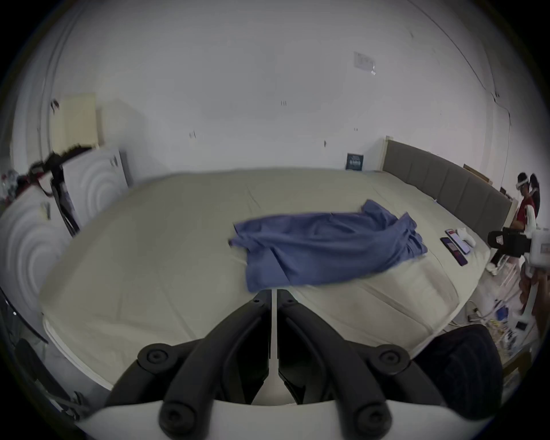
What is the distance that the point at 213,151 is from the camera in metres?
1.048

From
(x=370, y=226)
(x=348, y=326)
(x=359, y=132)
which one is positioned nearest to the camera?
(x=348, y=326)

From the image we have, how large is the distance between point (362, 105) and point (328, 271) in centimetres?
136.0

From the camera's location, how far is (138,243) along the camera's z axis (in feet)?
1.240

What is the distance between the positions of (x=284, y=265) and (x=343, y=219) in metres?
0.290

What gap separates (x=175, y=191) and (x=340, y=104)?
4.168ft

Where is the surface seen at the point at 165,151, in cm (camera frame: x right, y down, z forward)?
(-81.9, -51.6, 96.9)

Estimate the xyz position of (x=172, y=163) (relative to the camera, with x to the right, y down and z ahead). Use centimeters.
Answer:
(-77.5, -43.4, 102.8)

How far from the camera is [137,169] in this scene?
97.4 cm

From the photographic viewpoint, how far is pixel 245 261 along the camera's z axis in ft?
1.217

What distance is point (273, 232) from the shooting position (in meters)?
0.434

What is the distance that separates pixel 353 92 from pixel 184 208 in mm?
1400

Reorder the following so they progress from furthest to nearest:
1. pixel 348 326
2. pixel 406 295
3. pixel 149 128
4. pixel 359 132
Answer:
pixel 359 132 > pixel 149 128 > pixel 406 295 > pixel 348 326

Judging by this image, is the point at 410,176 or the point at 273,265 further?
the point at 410,176

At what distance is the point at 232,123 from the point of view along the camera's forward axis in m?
0.967

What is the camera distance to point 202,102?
0.844 meters

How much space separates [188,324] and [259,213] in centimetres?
39.8

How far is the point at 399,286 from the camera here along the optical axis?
0.309m

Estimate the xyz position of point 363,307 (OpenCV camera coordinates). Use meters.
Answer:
(0.181, 0.180, 0.274)

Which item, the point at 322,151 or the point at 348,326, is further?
the point at 322,151

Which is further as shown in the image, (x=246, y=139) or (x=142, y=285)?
(x=246, y=139)

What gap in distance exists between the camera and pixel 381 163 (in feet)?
4.001

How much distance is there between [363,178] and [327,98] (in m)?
0.655
